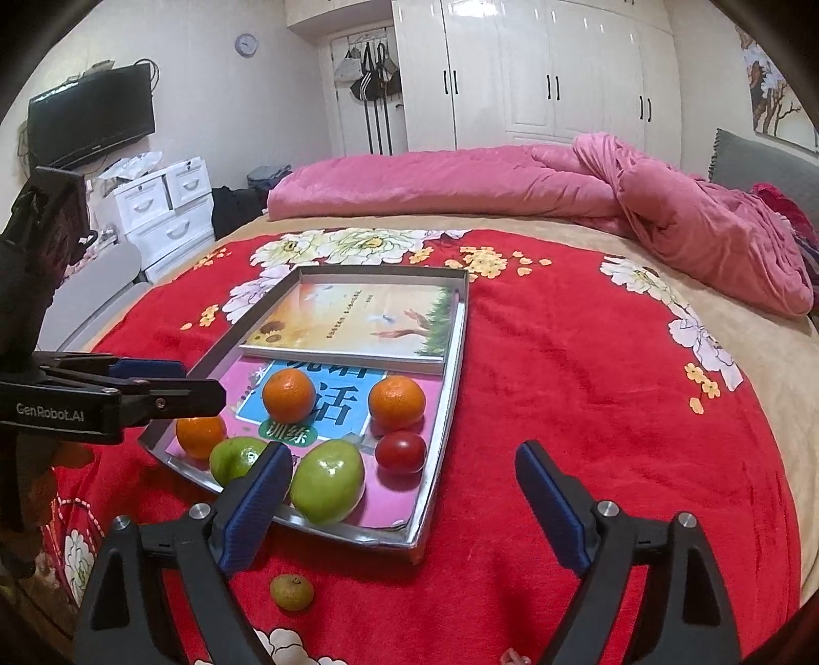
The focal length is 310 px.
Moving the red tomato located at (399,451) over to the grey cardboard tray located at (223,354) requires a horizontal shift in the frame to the left.
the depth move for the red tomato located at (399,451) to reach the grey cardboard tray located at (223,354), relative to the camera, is farther
